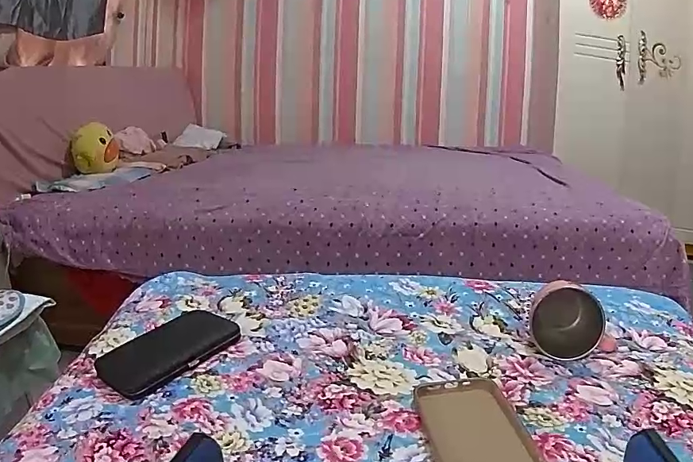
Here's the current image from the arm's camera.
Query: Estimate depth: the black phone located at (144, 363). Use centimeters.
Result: approx. 41.6 cm
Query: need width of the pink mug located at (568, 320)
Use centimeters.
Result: approx. 8.0 cm
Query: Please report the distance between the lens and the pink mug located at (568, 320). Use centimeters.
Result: approx. 48.8 cm
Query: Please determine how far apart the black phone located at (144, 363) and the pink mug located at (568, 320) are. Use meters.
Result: approx. 0.424 m
